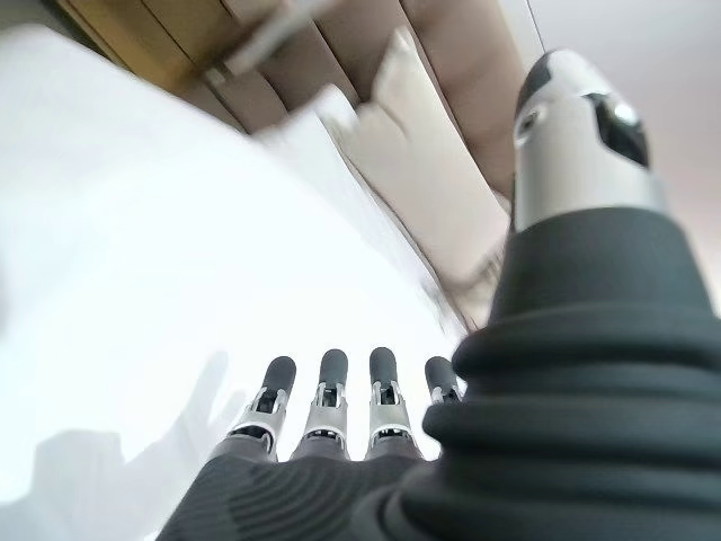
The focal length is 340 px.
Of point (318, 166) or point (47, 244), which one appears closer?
point (47, 244)

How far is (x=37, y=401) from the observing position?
167 millimetres

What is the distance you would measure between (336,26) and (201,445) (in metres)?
0.946

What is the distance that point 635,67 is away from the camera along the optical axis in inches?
34.29

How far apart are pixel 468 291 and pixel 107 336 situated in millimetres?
846

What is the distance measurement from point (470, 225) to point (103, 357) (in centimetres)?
83.8

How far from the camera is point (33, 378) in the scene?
6.73 inches

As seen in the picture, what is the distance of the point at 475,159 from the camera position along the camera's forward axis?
98.9cm

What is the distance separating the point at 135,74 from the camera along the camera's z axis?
2.441ft

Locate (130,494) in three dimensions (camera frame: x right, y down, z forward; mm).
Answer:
(-109, 108, 170)

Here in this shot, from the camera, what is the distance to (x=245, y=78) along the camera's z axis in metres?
0.824

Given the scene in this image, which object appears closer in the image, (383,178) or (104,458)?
(104,458)

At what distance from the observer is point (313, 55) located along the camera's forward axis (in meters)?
0.863

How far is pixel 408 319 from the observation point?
63.8cm

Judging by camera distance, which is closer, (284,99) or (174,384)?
(174,384)

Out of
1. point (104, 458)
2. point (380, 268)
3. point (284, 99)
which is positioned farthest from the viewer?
point (284, 99)

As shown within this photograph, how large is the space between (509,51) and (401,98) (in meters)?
0.291

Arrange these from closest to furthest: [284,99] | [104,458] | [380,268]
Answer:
[104,458] → [380,268] → [284,99]

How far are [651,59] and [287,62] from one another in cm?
91.0

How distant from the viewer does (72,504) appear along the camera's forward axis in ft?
0.505

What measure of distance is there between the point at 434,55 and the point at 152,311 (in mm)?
908

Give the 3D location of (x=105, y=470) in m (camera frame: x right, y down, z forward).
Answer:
(-0.121, 0.096, 0.169)

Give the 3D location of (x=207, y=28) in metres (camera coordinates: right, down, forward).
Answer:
(-0.280, -0.480, 0.672)
